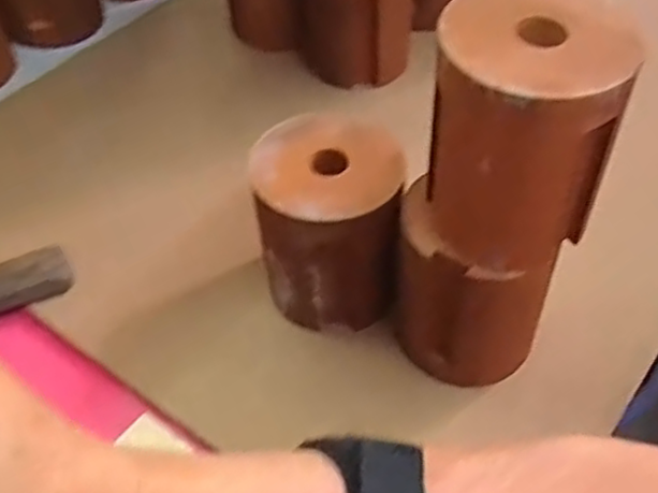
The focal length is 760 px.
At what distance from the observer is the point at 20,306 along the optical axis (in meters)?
0.466

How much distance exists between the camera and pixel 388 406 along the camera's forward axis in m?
0.414

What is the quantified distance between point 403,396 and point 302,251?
10.1 centimetres

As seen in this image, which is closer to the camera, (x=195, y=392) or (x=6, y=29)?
(x=195, y=392)

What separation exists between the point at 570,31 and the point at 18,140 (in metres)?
0.422

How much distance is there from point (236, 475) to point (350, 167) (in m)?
0.206

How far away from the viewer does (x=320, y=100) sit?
22.63 inches

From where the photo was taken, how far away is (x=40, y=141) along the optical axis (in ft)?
1.878

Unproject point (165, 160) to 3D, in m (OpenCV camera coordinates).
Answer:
(-0.118, -0.063, 0.571)

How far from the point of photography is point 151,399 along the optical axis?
42.2 cm

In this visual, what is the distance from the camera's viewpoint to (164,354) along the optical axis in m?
0.435

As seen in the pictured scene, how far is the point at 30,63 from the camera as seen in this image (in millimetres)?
615

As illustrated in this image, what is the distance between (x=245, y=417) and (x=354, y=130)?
6.50 inches

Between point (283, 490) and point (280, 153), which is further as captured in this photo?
point (280, 153)

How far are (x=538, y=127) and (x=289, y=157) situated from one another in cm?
15.5

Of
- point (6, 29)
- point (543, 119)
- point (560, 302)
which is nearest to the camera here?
point (543, 119)

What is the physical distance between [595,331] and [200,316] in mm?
451

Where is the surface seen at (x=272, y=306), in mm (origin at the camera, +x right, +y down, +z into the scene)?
(-33, 36, 449)

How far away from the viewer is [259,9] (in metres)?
0.578

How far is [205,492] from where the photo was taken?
0.208 meters

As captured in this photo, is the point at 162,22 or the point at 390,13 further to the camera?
the point at 162,22

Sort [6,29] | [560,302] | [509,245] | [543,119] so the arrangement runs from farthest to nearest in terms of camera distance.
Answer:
[560,302] > [6,29] > [509,245] > [543,119]

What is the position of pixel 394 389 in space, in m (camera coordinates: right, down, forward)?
(0.037, 0.080, 0.418)
